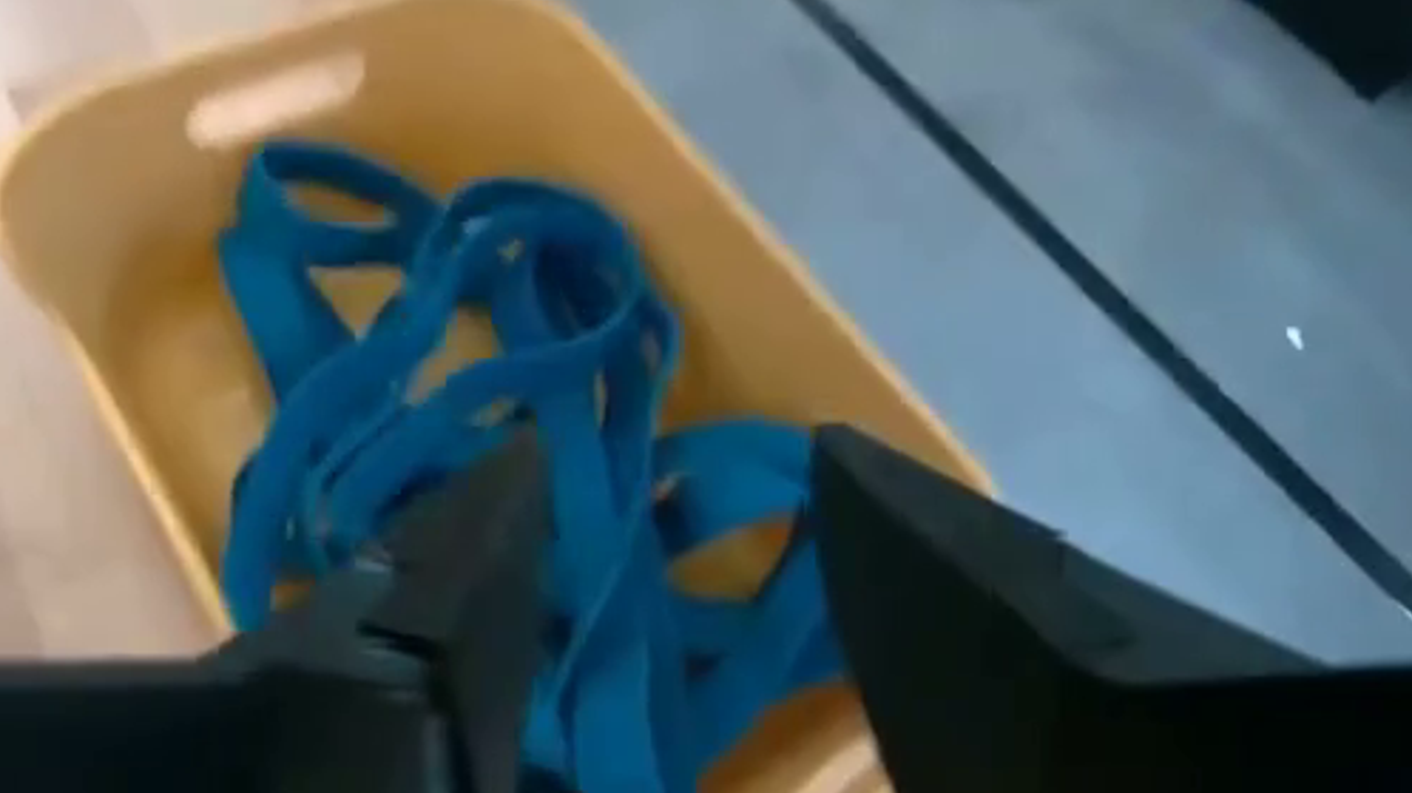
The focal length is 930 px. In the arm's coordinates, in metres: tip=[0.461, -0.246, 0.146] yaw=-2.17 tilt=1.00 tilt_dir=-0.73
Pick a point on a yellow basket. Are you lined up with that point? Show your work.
Yellow basket: pixel (453, 78)
Where the gripper would land if lowered straight down: (504, 741)
Error right in the image: about -0.031 m
Error up in the image: about 0.151 m
Image right, in the arm's axes = (cos(yaw), sin(yaw)) = (cos(-2.17), sin(-2.17)) = (-0.564, -0.826)
Image up, in the arm's axes = (-sin(yaw), cos(yaw)) = (0.826, -0.564)
Move = error right * image right + error up * image up = -0.031 * (-0.564, -0.826) + 0.151 * (0.826, -0.564) = (0.142, -0.060) m
Goal = tip + move = (0.461, -0.246) + (0.142, -0.060) = (0.603, -0.306) m
Distance to move = sqrt(0.142^2 + (-0.060)^2) = 0.154 m
Lined up (within 0.02 m)? 0.154 >= 0.02, so no
